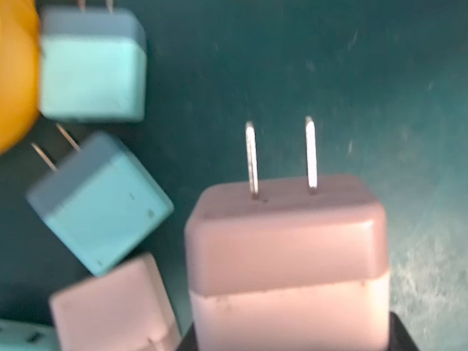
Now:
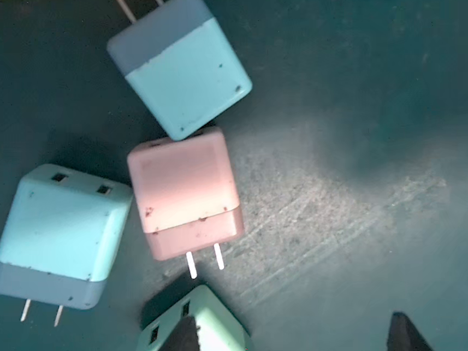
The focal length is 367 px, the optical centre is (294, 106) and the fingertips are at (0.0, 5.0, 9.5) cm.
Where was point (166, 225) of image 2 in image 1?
out of view
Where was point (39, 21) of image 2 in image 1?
out of view
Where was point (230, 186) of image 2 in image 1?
[155, 314]
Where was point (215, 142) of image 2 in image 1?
[136, 271]
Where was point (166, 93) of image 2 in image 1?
[82, 231]
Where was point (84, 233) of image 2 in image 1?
out of view
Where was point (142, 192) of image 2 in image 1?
[65, 336]
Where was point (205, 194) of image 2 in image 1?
[128, 328]
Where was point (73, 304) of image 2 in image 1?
out of view
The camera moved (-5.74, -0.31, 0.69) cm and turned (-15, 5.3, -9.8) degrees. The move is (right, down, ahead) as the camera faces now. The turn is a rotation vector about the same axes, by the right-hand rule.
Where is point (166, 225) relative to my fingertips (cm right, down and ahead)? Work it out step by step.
Match in image 1: out of view, so can't triangulate
Depth ≈ 15.4 cm
Right of the camera ≈ -5.3 cm
Down from the camera ≈ 4.6 cm
From the fingertips = (right, down, depth) - fingertips = (-5.3, 4.6, 15.4) - (0.0, 5.0, 9.5) = (-5.3, -0.4, 5.9) cm
Is that point where the fingertips would close? no
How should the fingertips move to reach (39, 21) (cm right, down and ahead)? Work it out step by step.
Match in image 1: out of view, so can't triangulate
Depth ≈ 15.3 cm
Right of the camera ≈ -10.7 cm
Down from the camera ≈ -3.3 cm
From the fingertips = (right, down, depth) - fingertips = (-10.7, -3.3, 15.3) - (0.0, 5.0, 9.5) = (-10.7, -8.3, 5.8) cm
Is that point where the fingertips would close? no
